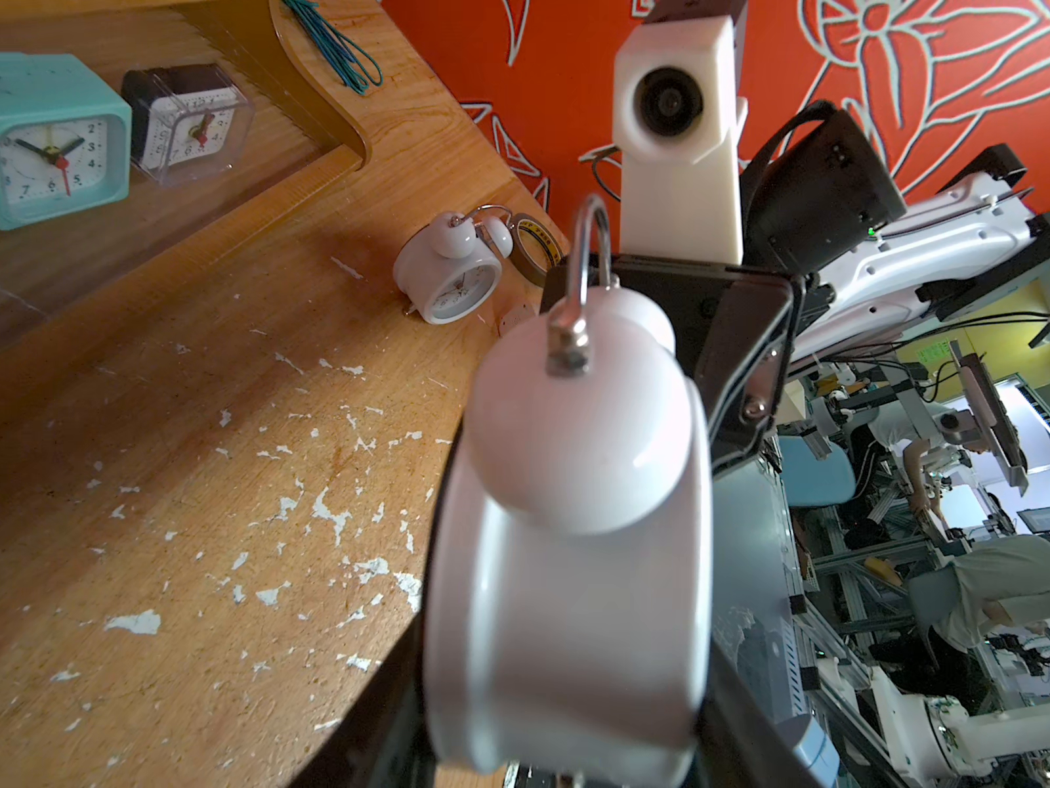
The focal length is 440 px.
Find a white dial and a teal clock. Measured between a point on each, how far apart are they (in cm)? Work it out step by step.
White dial: at (54, 157), depth ~ 20.3 cm
Teal clock: at (31, 113), depth ~ 18.6 cm
Offset in the image plane ~ 1.4 cm
Depth offset = 20.3 - 18.6 = 1.7 cm
Distance = sqrt(offset in the image plane**2 + depth offset**2) = sqrt(1.4**2 + 1.7**2) = 2.2 cm
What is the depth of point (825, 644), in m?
0.76
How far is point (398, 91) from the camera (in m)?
0.54
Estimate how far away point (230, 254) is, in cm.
28.0
